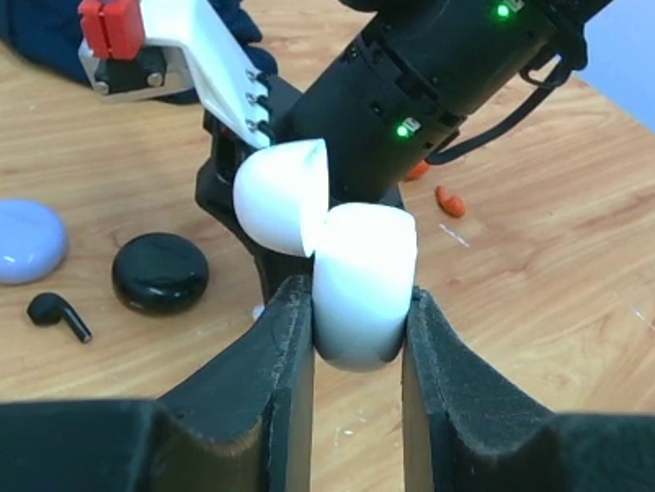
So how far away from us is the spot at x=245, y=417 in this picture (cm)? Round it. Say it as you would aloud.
Eight centimetres
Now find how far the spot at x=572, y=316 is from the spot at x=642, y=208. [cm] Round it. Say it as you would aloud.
Nineteen centimetres
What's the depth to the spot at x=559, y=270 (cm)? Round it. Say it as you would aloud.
Forty-six centimetres
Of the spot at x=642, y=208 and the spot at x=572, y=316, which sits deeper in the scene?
The spot at x=642, y=208
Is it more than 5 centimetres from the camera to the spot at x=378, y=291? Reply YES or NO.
YES
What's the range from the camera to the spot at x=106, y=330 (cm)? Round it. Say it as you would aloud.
Thirty-two centimetres
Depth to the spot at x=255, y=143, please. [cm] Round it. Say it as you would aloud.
Twenty-five centimetres
